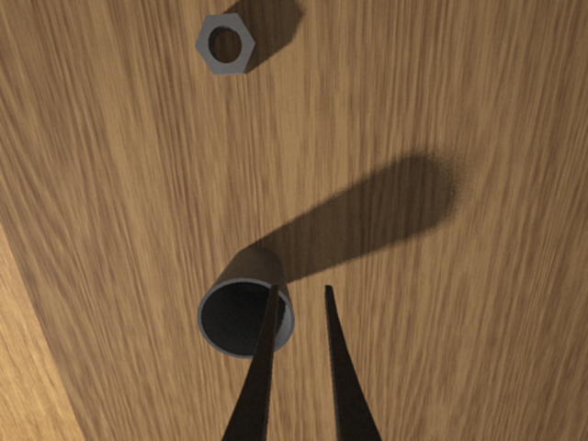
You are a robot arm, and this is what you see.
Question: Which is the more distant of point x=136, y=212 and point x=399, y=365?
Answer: Point x=399, y=365

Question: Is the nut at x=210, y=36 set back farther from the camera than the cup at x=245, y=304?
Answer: No

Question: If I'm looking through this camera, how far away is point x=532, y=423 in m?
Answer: 0.407 m

